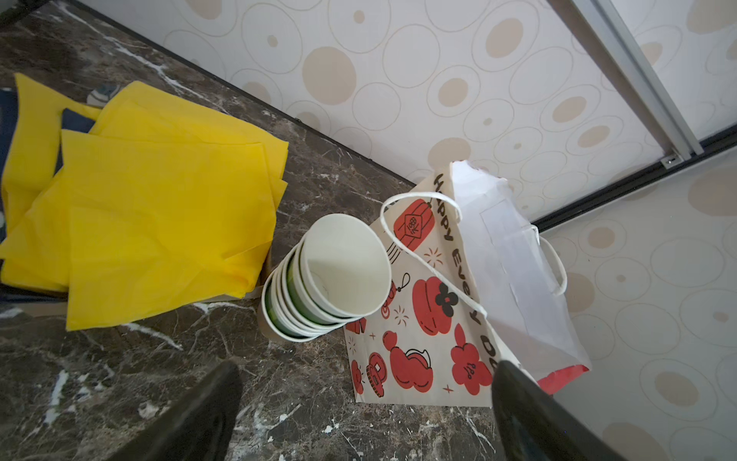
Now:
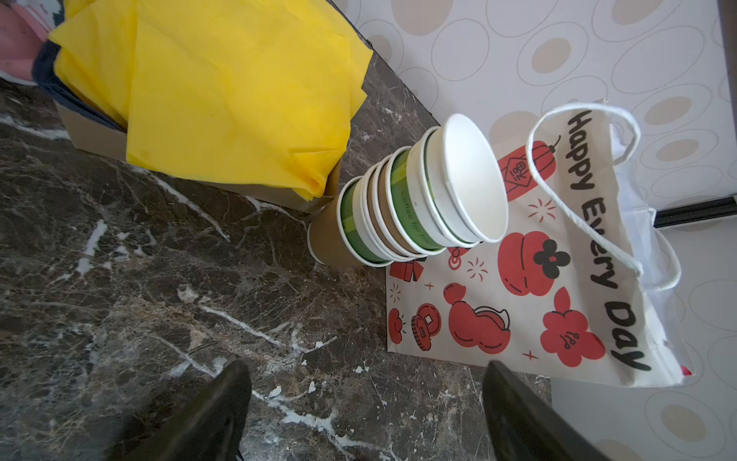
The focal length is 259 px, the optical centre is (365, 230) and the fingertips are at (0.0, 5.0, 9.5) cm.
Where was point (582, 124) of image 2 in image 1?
[440, 185]
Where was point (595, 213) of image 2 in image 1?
[458, 262]
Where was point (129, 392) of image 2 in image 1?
out of view
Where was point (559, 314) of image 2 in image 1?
[460, 348]
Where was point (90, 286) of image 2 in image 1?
[58, 432]
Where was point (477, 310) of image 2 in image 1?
[407, 353]
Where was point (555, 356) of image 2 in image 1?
[463, 387]
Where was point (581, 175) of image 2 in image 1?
[446, 228]
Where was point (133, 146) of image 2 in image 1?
[73, 313]
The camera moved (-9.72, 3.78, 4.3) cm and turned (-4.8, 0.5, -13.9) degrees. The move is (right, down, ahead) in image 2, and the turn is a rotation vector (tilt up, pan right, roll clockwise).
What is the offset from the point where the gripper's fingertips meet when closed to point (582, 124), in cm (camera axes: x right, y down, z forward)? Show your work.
Same point in image 1: (440, 185)
Lens distortion: small
With the camera's turn undone = (440, 185) rotated by (4.8, -0.5, 13.9) degrees = (450, 182)
Parallax in x = 450 - 582 = -132 px
Pixels from centre = 450 - 365 = 85 px
Depth = (focal length × move right - pixels from centre × move ahead) / parallax = (259 × (-9.72) - 85 × 4.3) / (-132) = (-2517.48 - 365.5) / (-132) = -2882.98 / (-132) = 21.8 cm
Right of the camera ≈ 18.4 cm
Down from the camera ≈ -8.4 cm
From the fingertips = (right, down, depth) - fingertips = (18.4, -8.4, 21.8) - (0.0, 5.0, 9.5) = (18.4, -13.4, 12.3) cm
Is that point where the fingertips would close? no
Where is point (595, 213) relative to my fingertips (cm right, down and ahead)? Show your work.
Same point in image 1: (458, 262)
Lens distortion: small
With the camera's turn undone = (458, 262) rotated by (4.8, -0.5, 13.9) degrees = (447, 261)
Parallax in x = 447 - 595 = -148 px
Pixels from centre = 447 - 365 = 82 px
Depth = (focal length × move right - pixels from centre × move ahead) / parallax = (259 × (-9.72) - 82 × 4.3) / (-148) = (-2517.48 - 352.6) / (-148) = -2870.08 / (-148) = 19.4 cm
Right of the camera = (x - centre x) × depth / focal length = (595 - 365) × 19.4 / 259 = 17.2 cm
Down from the camera = (y - centre y) × depth / focal length = (213 - 230) × 19.4 / 259 = -1.3 cm
From the fingertips = (right, down, depth) - fingertips = (17.2, -1.3, 19.4) - (0.0, 5.0, 9.5) = (17.2, -6.3, 9.9) cm
Is that point where the fingertips would close? no
